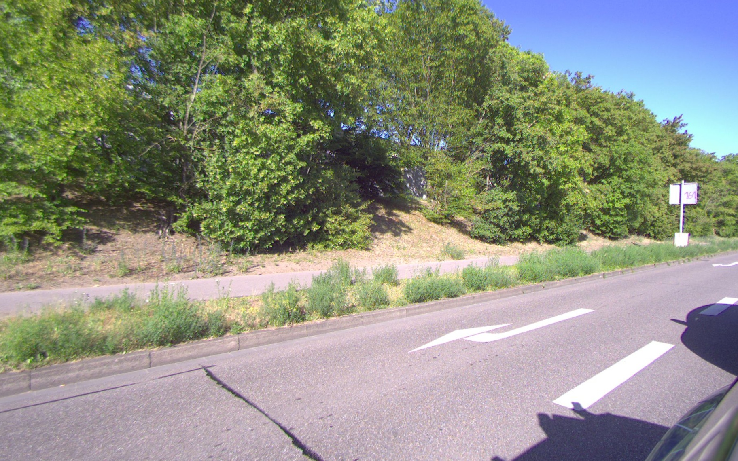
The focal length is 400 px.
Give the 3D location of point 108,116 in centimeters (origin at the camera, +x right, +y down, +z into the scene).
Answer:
(-599, -253, 914)

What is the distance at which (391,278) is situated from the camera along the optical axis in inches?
344

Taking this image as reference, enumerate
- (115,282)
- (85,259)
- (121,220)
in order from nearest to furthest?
(115,282) < (85,259) < (121,220)

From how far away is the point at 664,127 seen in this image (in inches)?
1536

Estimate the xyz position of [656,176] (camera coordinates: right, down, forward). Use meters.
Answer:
(19.05, -3.43, 26.77)

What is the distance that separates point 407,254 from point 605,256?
23.4 ft

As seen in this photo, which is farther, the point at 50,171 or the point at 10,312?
the point at 50,171

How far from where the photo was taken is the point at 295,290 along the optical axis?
764cm

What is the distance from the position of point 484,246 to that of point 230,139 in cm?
1121

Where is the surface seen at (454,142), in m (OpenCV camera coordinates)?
(4.71, -4.69, 22.20)

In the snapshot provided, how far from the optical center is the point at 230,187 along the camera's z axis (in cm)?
966

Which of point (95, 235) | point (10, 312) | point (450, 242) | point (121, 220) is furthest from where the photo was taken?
point (450, 242)

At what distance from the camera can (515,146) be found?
16218 millimetres

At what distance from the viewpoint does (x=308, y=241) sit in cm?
1213

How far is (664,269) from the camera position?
15.7m

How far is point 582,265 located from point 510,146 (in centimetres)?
630

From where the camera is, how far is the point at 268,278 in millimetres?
8842

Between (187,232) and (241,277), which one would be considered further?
(187,232)

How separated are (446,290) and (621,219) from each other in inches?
1019

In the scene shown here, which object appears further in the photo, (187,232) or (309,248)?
(309,248)

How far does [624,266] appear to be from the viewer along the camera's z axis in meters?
14.4

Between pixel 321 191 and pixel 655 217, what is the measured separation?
30.8 metres

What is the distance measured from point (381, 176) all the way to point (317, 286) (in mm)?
11271
